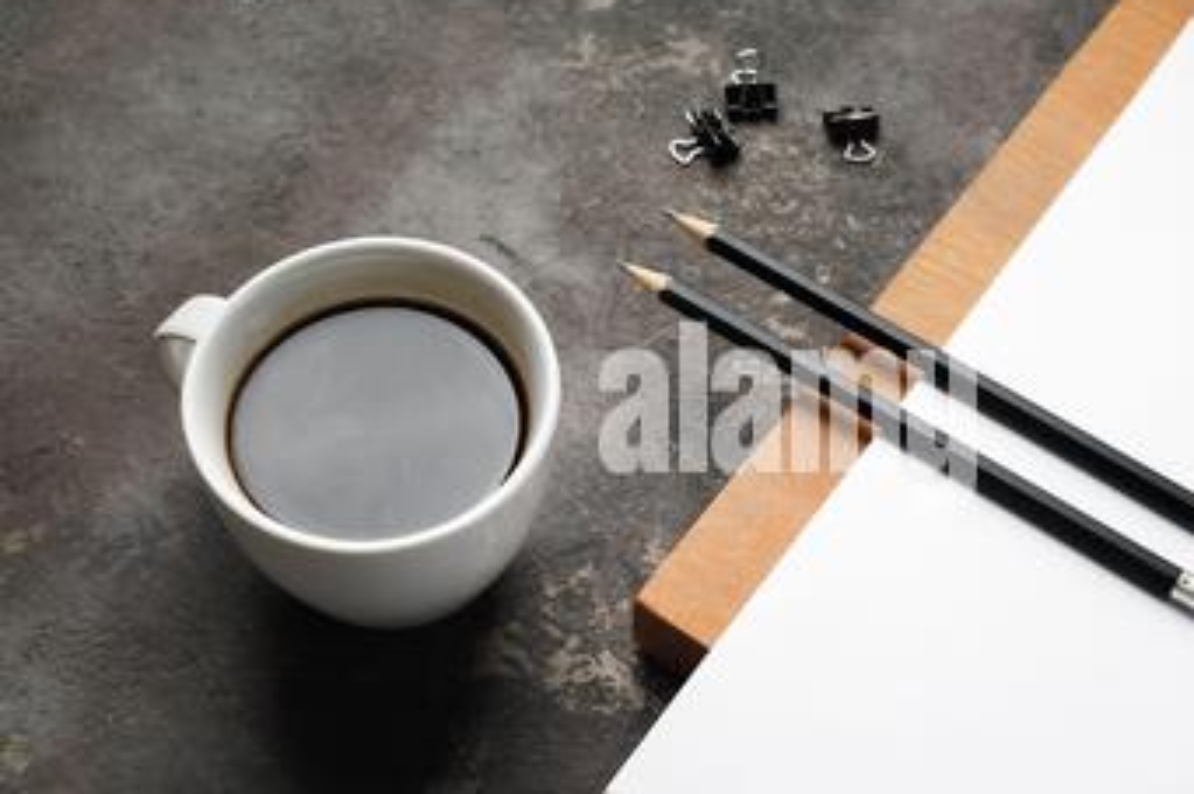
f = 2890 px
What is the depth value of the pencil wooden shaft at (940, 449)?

approximately 719 mm

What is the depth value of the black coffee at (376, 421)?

approximately 700 mm

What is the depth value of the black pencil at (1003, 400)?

approximately 724 mm

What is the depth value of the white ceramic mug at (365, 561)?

approximately 670 mm

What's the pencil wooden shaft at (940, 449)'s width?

approximately 8 mm

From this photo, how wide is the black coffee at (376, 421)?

approximately 71 mm

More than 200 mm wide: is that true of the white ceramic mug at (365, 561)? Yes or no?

no

